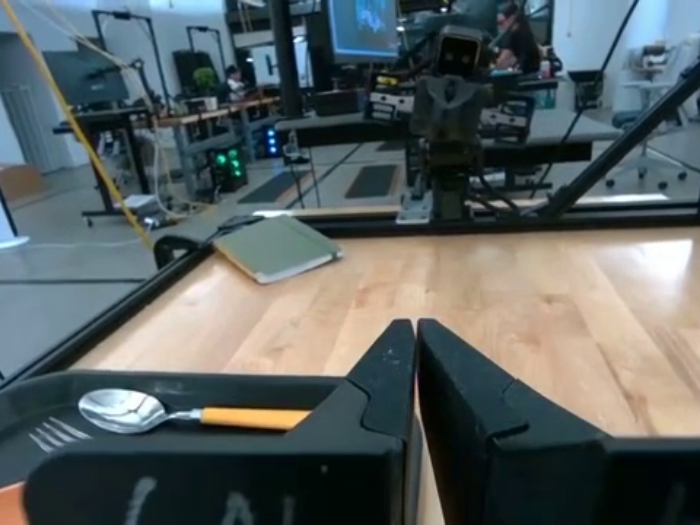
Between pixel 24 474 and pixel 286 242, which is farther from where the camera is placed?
pixel 286 242

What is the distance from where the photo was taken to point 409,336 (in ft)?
0.31

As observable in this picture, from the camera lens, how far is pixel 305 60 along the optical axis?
46.32 inches

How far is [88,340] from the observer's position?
0.50 meters

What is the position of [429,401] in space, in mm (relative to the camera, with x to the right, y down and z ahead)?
(16, 27, 91)

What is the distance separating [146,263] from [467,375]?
142.28 inches

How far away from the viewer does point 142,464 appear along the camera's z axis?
0.116 ft

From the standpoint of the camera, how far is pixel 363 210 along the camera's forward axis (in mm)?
843

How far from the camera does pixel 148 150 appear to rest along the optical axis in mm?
4766

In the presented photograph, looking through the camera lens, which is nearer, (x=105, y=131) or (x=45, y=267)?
(x=45, y=267)

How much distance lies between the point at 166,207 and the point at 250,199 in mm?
797

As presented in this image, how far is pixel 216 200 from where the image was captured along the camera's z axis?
15.937 ft

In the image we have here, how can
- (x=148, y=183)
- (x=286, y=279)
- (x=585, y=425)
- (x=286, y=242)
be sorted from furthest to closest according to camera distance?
1. (x=148, y=183)
2. (x=286, y=242)
3. (x=286, y=279)
4. (x=585, y=425)

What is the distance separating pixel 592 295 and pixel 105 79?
4.81m

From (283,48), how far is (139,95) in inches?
157.88

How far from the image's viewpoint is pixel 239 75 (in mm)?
5135

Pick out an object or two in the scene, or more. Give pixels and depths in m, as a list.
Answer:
- spoon (164, 416): 0.369 m

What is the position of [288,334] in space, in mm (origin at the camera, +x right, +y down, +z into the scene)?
(-63, 74, 485)
